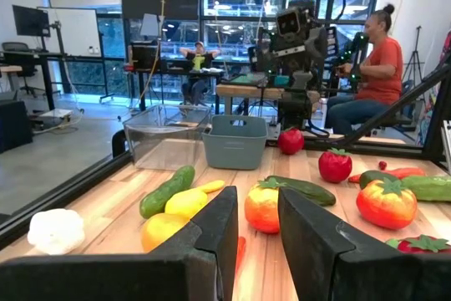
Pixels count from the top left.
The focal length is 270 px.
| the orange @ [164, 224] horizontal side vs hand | left |
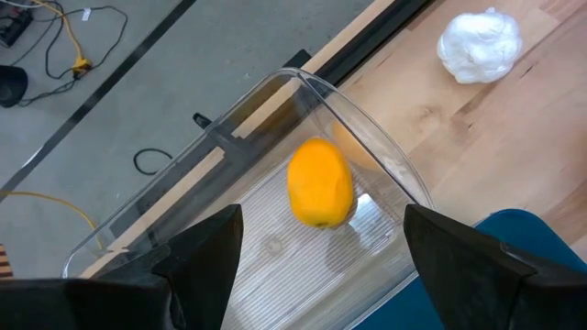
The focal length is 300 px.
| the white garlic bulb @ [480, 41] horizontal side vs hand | right |
